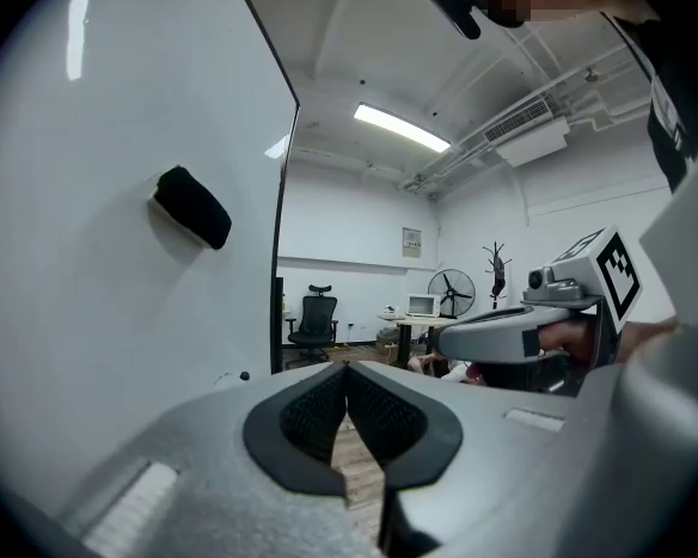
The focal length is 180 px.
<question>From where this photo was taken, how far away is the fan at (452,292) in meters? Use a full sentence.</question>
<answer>Relative to the camera, the fan at (452,292) sits at a depth of 2.76 m.</answer>
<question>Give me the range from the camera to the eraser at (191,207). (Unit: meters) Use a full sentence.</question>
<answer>The estimated depth of the eraser at (191,207) from the camera is 0.16 m.</answer>
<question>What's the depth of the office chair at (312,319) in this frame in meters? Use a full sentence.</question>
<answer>From the viewpoint of this photo, the office chair at (312,319) is 2.47 m away.</answer>
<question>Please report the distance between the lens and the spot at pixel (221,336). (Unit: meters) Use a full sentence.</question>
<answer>Looking through the camera, the spot at pixel (221,336) is about 0.26 m away.</answer>
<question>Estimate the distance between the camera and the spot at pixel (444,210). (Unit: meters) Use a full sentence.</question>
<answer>The spot at pixel (444,210) has a depth from the camera of 3.31 m.</answer>
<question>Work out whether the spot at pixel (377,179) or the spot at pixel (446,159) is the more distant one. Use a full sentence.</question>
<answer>In terms of distance to the camera, between the spot at pixel (377,179) and the spot at pixel (446,159) the larger belongs to the spot at pixel (377,179).</answer>
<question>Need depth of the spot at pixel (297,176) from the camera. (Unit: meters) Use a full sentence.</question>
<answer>Along the camera's viewing axis, the spot at pixel (297,176) is 2.60 m out.</answer>
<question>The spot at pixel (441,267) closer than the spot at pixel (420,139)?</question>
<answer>no</answer>
